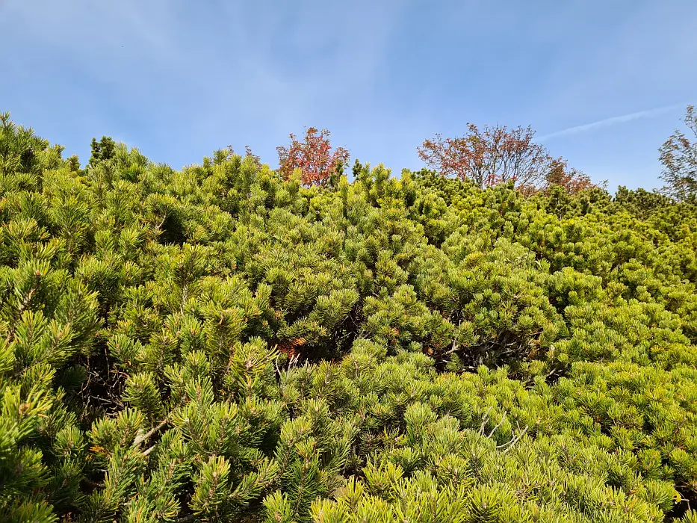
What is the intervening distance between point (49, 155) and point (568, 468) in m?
4.82

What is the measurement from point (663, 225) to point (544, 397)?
592 centimetres

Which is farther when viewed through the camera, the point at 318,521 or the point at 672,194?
the point at 672,194

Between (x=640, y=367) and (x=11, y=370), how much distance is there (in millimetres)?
4170

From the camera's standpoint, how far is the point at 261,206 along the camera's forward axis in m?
3.94

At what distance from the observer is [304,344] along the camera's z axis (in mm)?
2938

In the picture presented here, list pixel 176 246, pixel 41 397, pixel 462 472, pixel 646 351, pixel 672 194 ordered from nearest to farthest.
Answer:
pixel 41 397 < pixel 462 472 < pixel 176 246 < pixel 646 351 < pixel 672 194

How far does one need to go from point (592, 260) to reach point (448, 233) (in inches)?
70.6

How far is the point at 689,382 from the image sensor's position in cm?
258

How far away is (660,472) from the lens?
85.4 inches

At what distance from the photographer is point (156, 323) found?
178cm

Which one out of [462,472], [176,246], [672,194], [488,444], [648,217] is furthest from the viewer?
[672,194]

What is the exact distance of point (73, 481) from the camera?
3.98 feet

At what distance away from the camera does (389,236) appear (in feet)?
13.1

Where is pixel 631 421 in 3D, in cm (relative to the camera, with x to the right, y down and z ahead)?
(215, 121, 242)

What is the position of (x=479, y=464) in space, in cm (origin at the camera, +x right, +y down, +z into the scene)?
(65, 101, 159)

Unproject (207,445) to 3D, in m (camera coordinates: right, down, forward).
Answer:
(-0.59, 0.77, 1.34)

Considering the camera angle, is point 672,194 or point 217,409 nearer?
point 217,409

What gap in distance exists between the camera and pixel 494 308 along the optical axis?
3438 millimetres

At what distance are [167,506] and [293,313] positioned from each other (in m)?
1.79

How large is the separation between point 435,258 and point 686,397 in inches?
93.4

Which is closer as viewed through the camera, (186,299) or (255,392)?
(255,392)

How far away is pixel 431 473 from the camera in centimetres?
164
